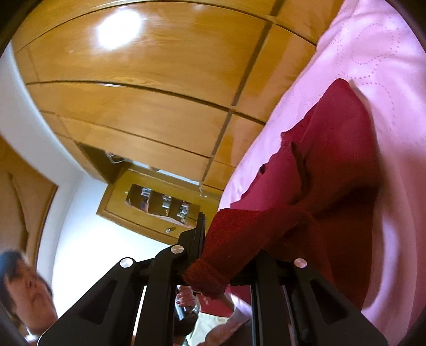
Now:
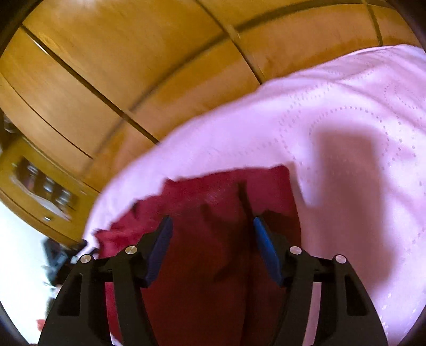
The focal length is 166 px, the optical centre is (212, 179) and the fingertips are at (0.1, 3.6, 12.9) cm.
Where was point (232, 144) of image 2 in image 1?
[317, 92]
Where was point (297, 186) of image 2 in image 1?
[358, 91]
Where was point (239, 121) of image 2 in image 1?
[314, 75]
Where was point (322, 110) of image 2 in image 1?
[353, 41]
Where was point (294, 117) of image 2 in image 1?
[341, 55]
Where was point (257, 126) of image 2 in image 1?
[325, 72]
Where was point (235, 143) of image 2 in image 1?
[319, 90]
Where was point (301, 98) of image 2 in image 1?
[339, 41]
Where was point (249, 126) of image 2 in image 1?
[321, 75]
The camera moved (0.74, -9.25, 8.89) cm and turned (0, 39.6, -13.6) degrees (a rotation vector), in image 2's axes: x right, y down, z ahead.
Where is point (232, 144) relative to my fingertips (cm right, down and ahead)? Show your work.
Same point in image 1: (317, 92)
Lens distortion: too large to triangulate
Depth ≈ 25.1 cm
Right of the camera = (x - centre x) × depth / focal length = (232 - 212) × 25.1 / 166 = 3.0 cm
Down from the camera = (y - centre y) × depth / focal length = (144 - 179) × 25.1 / 166 = -5.3 cm
From the fingertips = (right, down, depth) - fingertips = (3.0, -5.3, 25.1) - (0.1, 3.6, 12.9) = (2.9, -8.9, 12.2) cm
Between the fingers? no
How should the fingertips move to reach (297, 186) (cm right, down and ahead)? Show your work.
Same point in image 1: (358, 91)
Lens distortion: too large to triangulate
Depth ≈ 14.4 cm
Right of the camera ≈ 8.2 cm
Down from the camera ≈ 0.7 cm
From the fingertips = (right, down, depth) - fingertips = (8.2, 0.7, 14.4) - (0.1, 3.6, 12.9) = (8.1, -2.9, 1.5) cm
Between the fingers? no
